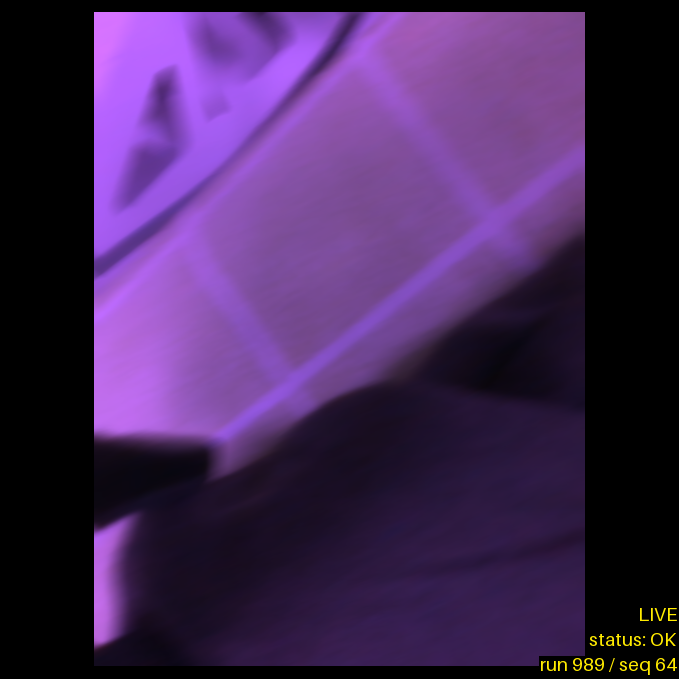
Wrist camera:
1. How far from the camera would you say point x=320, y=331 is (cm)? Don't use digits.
Twelve centimetres
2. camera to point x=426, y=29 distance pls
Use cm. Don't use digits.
Eleven centimetres
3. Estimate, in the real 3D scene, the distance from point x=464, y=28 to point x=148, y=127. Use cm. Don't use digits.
Sixteen centimetres
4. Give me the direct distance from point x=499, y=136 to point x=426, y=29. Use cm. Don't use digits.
Two centimetres
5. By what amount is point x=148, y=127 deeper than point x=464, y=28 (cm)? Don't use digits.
Thirteen centimetres
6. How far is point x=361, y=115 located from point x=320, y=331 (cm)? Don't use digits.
Four centimetres
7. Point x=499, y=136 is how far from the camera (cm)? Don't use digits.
Ten centimetres
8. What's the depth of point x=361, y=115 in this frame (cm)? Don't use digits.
Eleven centimetres
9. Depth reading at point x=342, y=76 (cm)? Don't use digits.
Eleven centimetres
